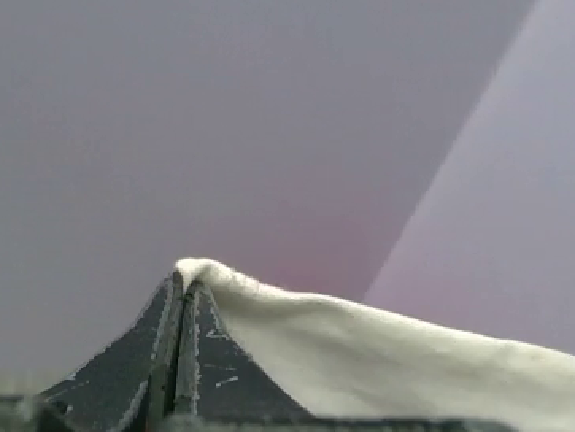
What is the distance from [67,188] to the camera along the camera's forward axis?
721mm

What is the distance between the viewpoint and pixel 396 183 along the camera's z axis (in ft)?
3.475

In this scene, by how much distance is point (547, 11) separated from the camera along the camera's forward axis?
0.973m

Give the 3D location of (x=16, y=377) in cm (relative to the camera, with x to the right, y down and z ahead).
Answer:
(-37.3, 22.3, 81.8)

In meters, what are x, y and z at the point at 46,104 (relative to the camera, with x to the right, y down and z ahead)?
(-0.263, -0.123, 0.656)

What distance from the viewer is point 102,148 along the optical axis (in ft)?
2.369

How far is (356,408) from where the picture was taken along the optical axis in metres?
0.205

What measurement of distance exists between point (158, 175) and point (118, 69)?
15.3 cm

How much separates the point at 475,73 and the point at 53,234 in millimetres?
701

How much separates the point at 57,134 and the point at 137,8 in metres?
0.165

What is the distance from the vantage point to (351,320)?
0.199m

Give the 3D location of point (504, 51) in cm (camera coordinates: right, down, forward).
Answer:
(33.7, -25.8, 102.0)

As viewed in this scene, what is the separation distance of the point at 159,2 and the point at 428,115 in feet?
1.652

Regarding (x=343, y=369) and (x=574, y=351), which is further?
(x=574, y=351)

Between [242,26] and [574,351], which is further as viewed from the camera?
[574,351]

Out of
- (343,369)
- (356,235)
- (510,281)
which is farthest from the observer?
(356,235)

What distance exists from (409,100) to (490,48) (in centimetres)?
16.5

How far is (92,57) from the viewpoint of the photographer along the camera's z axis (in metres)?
0.661

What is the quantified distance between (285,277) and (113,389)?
94.8 centimetres

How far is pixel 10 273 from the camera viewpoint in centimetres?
73.4

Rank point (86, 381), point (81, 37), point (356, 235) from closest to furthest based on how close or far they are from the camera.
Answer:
point (86, 381)
point (81, 37)
point (356, 235)

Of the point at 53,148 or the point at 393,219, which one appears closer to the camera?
the point at 53,148

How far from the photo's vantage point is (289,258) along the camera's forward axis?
100.8 cm
